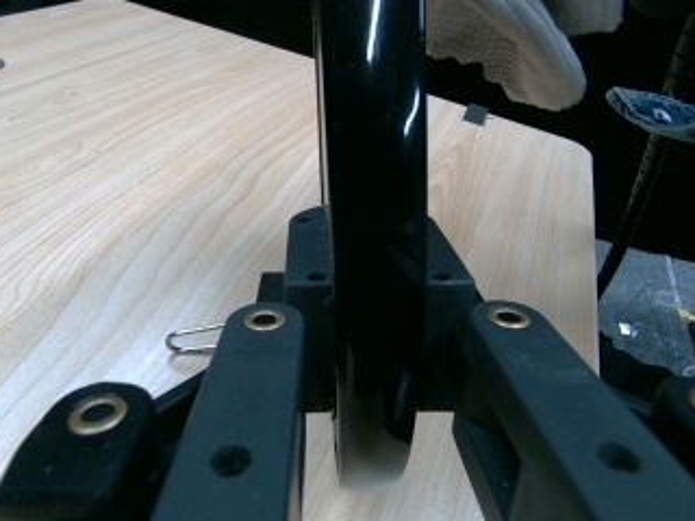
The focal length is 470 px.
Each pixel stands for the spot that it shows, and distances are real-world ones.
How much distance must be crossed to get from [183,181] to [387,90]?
27.2 cm

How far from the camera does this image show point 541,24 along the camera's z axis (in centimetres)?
10.9

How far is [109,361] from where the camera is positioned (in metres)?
0.20

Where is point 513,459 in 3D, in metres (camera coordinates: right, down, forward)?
(0.025, 0.030, 0.071)

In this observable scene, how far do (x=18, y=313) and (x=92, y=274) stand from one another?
0.04 meters

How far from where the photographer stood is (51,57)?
1.368 feet

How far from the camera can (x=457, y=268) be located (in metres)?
0.09

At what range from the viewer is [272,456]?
52mm

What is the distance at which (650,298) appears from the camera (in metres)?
1.26

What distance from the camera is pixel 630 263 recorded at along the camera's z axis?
136.7 cm

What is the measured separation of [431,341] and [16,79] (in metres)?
0.44

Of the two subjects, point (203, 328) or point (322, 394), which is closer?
point (322, 394)

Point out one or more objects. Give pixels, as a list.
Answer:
- small wire clip (192, 337)

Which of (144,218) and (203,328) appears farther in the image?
(144,218)

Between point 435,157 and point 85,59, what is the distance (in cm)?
33.3

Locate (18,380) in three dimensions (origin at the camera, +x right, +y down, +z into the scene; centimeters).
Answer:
(-13.5, 4.9, 18.6)

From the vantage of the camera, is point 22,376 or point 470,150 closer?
point 22,376

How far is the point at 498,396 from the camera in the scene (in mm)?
68
